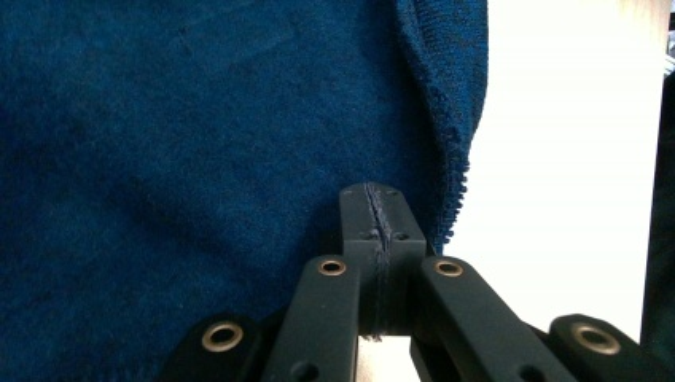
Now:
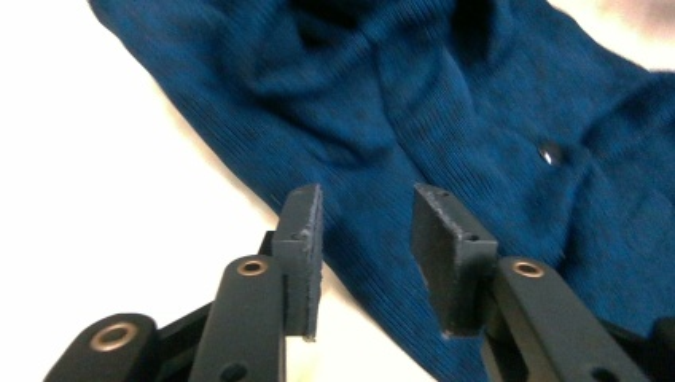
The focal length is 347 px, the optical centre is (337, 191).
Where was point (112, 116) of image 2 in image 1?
out of view
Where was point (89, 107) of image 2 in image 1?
out of view
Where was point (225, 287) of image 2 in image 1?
on the gripper
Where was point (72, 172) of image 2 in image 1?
out of view
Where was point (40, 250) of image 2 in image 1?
out of view
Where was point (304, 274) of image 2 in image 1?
on the gripper
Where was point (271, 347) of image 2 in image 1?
on the gripper
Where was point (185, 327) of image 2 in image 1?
on the gripper
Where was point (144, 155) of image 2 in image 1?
out of view
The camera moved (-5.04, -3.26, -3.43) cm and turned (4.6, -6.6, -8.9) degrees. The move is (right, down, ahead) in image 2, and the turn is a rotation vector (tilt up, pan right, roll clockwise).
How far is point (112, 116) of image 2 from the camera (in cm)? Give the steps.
Match in image 1: out of view, so can't triangulate
Depth by eye ≈ 15.0 cm
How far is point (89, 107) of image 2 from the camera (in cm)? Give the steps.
Match in image 1: out of view, so can't triangulate
Depth by eye ≈ 15.0 cm
